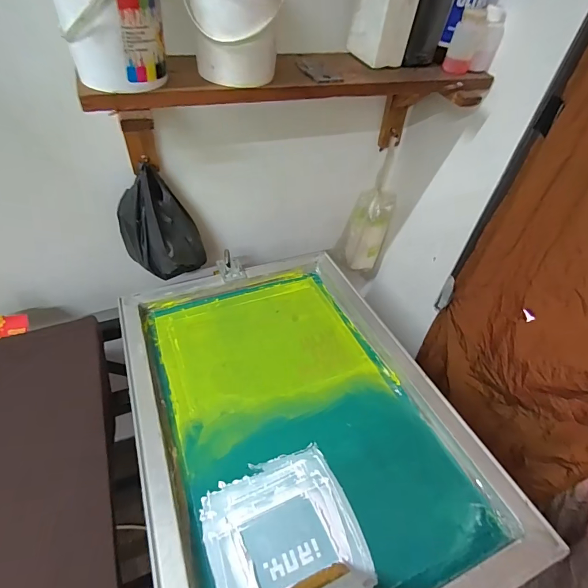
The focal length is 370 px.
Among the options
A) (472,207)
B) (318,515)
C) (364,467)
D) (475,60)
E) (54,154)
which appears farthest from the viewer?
(54,154)

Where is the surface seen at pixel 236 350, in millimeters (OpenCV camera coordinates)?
(-107, 104, 688)

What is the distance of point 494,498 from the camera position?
51.4 cm

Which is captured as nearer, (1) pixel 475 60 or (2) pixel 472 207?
(1) pixel 475 60

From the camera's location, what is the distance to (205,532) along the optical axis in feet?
1.549

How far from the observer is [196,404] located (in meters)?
0.607

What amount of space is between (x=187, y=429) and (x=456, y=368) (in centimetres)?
64.2

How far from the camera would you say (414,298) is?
100.0cm

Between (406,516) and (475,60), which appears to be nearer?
(406,516)

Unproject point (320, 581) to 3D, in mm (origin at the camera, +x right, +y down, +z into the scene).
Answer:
(30, 329, 425)

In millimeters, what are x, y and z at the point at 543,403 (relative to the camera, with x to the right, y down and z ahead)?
(472, 207, 703)

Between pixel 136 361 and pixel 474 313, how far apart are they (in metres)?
0.694

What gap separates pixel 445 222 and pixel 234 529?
28.54 inches

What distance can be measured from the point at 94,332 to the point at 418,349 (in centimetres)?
78.1

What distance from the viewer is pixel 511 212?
2.240 feet

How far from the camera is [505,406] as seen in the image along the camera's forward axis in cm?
79.5

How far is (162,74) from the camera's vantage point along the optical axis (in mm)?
478

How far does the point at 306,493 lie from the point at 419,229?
2.205ft

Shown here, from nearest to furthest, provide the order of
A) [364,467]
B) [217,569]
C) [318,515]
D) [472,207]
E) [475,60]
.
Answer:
1. [217,569]
2. [318,515]
3. [364,467]
4. [475,60]
5. [472,207]

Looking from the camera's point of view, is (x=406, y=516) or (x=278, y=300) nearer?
(x=406, y=516)

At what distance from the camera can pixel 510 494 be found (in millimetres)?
505

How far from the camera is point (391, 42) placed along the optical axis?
0.591 meters

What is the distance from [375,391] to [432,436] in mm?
110
